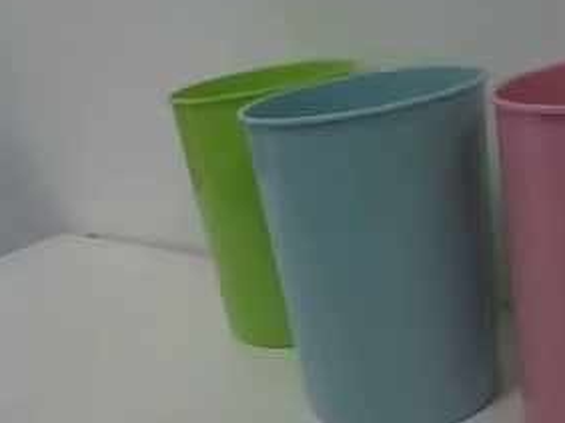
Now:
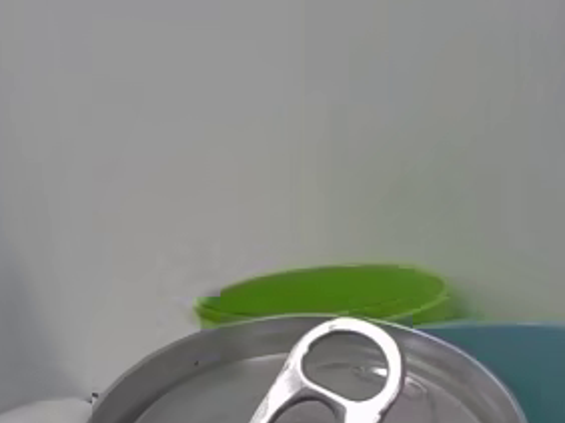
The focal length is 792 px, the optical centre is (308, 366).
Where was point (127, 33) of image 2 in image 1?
out of view
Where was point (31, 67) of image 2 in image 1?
out of view
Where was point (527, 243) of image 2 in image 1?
[407, 23]
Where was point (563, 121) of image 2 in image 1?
out of view
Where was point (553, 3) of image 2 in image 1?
out of view
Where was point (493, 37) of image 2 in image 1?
out of view
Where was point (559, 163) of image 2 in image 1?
out of view
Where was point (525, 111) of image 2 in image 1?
out of view
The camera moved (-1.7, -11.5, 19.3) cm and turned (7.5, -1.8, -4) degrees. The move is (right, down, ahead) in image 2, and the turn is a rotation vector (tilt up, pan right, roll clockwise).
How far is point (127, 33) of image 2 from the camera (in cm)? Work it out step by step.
Match in image 1: out of view, so can't triangulate
Depth by eye ≈ 70.8 cm
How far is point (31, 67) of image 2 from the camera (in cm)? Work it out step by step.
Match in image 1: out of view, so can't triangulate
Depth by eye ≈ 85.2 cm
